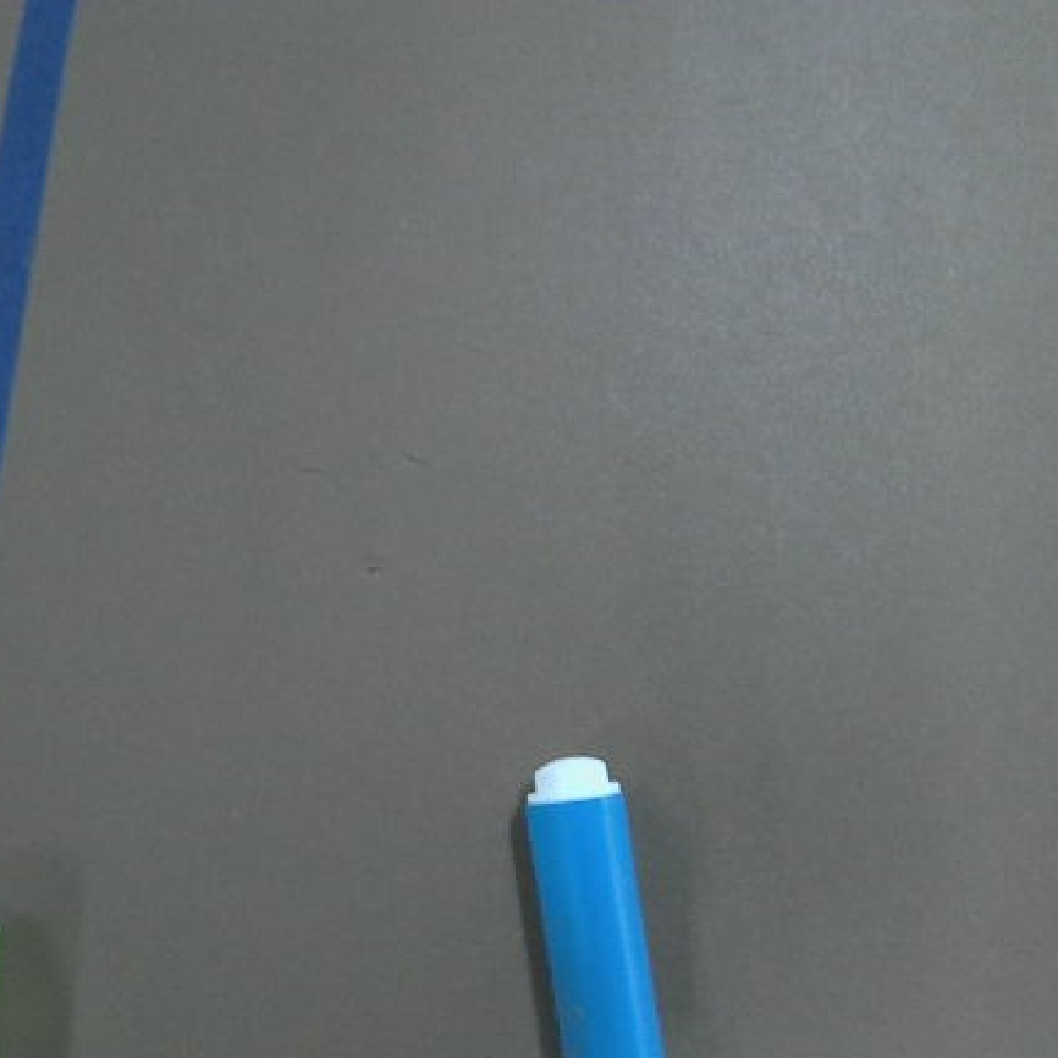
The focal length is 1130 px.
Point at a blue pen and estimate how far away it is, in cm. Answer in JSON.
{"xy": [575, 812], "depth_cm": 17.5}
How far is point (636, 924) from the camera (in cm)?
17.4
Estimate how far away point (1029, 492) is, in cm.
19.7
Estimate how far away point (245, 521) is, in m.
0.201
